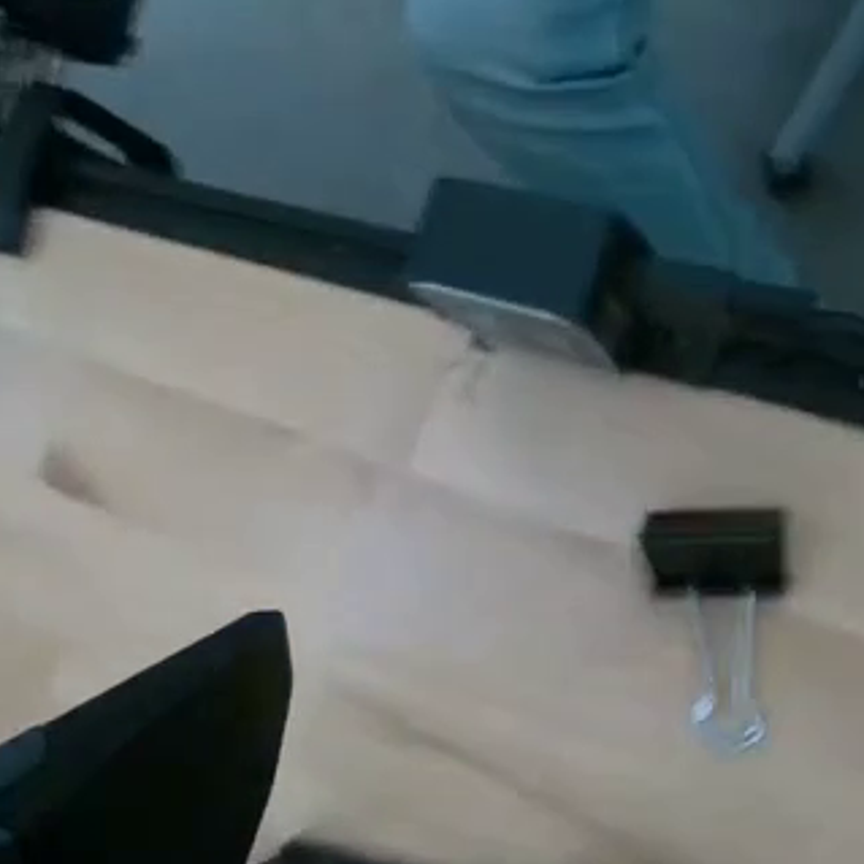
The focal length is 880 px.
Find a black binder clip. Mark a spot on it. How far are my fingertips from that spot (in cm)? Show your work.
Where the fingertips would meet: at (584, 633), depth ≈ 11.0 cm
Black binder clip: at (716, 548), depth ≈ 20.2 cm
Forward = object depth - fingertip depth = 20.2 - 11.0 = 9.2 cm
Right of the fingertips ≈ 3.9 cm
Down from the fingertips ≈ -0.3 cm
Total distance = sqrt(forward^2 + right^2 + down^2) = sqrt(9.2^2 + 3.9^2 + (-0.3)^2) = 10.0 cm
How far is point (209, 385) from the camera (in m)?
0.272
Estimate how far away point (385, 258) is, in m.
0.248
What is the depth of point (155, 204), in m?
0.285
